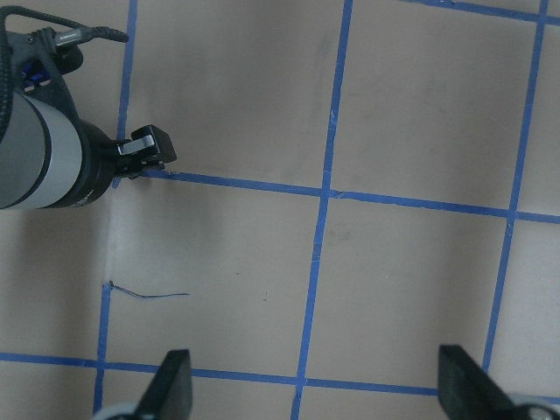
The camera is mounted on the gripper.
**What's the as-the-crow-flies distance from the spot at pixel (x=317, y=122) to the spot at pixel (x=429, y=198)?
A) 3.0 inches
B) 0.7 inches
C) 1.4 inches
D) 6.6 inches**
D

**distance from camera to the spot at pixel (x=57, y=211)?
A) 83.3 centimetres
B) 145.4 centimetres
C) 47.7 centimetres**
C

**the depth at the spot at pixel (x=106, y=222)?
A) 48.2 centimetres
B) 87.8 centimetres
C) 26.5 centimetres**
A

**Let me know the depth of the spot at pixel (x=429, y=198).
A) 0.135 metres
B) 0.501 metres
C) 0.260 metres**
B

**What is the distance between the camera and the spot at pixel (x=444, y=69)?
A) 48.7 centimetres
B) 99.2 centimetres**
A

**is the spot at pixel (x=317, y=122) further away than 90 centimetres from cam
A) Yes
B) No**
B

